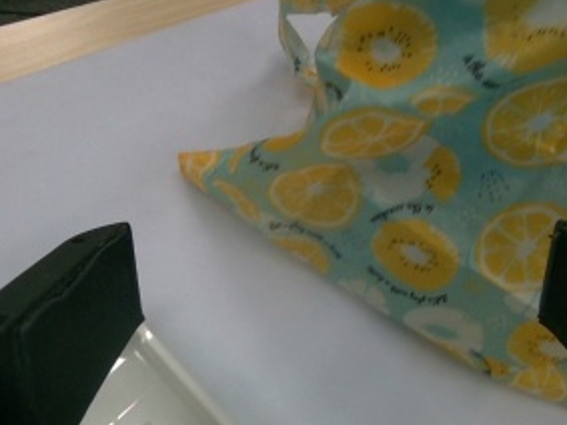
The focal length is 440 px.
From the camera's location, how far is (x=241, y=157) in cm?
26.5

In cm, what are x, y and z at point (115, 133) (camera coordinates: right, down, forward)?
(-12.2, -5.7, 31.8)

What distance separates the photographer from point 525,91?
18.4cm

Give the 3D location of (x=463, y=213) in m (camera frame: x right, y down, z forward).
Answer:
(0.096, 0.001, 0.227)

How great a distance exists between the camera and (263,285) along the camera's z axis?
29.3 cm

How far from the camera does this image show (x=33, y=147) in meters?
0.297

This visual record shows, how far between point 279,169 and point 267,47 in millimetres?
200

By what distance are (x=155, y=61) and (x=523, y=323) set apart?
1.076 feet

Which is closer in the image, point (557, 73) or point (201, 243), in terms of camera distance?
point (557, 73)

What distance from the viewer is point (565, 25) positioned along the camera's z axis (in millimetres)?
166

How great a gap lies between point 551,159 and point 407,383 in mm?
171

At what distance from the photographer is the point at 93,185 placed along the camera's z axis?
0.294 meters

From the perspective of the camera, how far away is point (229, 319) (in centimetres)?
27.7

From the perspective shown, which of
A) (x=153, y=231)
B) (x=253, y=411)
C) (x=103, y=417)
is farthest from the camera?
(x=153, y=231)

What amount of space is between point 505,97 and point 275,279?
179mm

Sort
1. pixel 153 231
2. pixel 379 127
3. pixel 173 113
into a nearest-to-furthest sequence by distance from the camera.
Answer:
pixel 379 127
pixel 153 231
pixel 173 113

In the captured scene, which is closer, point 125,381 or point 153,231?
point 125,381

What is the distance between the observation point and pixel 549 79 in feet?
0.586

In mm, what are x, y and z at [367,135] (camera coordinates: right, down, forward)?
(42, -38, 215)

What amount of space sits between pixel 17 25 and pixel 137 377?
11.65 inches

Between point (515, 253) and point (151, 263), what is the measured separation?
0.215m

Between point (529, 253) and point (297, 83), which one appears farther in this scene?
point (297, 83)

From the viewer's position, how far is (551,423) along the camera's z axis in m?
0.303
